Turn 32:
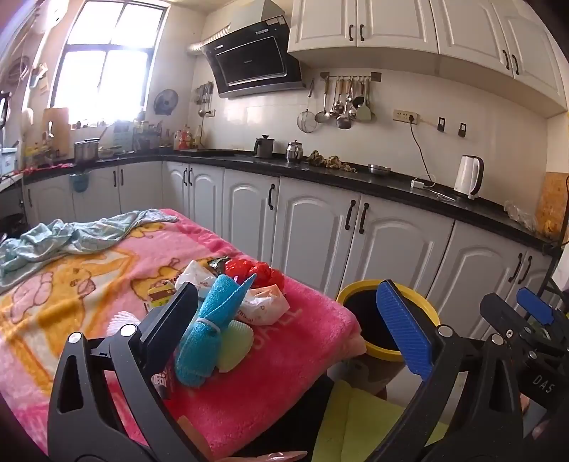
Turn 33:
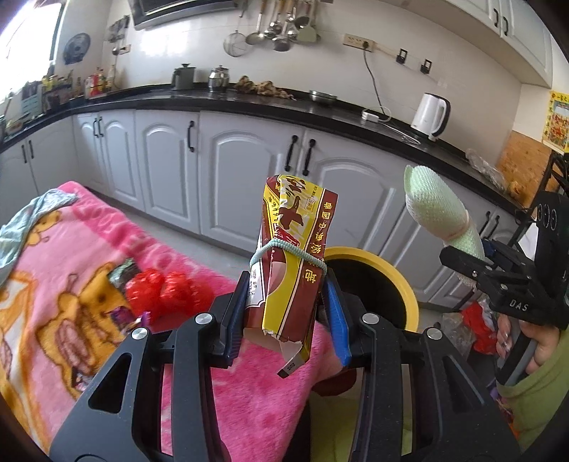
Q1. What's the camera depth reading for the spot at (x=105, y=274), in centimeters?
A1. 24.3 cm.

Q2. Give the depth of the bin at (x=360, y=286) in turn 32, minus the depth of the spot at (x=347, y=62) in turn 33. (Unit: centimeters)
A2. -32.5 cm.

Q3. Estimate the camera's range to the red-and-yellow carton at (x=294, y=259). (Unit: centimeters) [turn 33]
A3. 10.4 cm.

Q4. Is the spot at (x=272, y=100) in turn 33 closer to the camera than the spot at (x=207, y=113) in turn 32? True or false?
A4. True.

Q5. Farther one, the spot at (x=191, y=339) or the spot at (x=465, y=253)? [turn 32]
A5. The spot at (x=465, y=253).

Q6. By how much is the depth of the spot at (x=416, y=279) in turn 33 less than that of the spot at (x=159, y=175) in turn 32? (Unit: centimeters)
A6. 79.8 cm.

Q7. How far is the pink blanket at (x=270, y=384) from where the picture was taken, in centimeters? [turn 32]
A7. 22.1 cm.

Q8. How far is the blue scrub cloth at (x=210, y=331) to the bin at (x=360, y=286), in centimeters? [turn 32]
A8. 44.0 cm.

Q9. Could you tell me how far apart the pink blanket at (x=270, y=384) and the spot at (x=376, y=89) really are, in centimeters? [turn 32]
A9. 153.9 cm.

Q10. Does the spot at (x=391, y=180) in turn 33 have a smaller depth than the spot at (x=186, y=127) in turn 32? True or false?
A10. True.

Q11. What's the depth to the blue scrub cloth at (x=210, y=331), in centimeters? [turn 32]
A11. 21.9 cm.

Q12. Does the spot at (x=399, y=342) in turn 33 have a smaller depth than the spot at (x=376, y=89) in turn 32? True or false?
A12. True.

